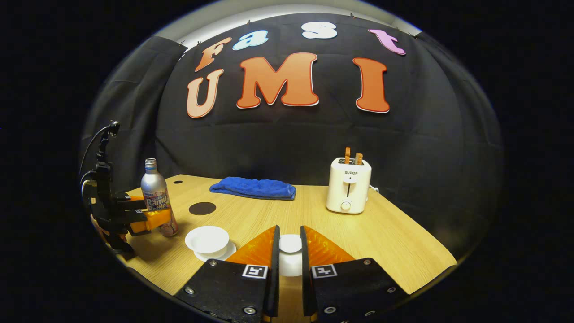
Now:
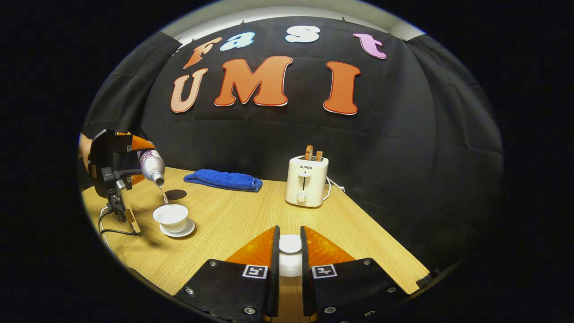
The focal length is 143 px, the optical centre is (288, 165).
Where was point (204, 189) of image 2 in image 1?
[235, 199]
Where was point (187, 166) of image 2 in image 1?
[211, 174]
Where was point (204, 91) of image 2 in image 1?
[223, 93]
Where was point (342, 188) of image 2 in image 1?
[377, 189]
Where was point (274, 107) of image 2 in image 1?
[304, 107]
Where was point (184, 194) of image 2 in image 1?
[213, 207]
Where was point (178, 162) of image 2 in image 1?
[201, 170]
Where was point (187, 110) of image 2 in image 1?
[206, 115]
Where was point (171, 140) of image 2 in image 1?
[191, 147]
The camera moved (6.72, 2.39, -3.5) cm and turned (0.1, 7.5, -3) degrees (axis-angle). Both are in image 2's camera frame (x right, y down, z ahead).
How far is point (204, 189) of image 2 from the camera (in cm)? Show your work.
Same point in image 1: (235, 199)
Lens distortion: too large to triangulate
Estimated depth ≈ 50.1 cm
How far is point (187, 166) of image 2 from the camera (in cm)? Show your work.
Same point in image 1: (211, 174)
Lens distortion: too large to triangulate
Estimated depth ≈ 68.5 cm
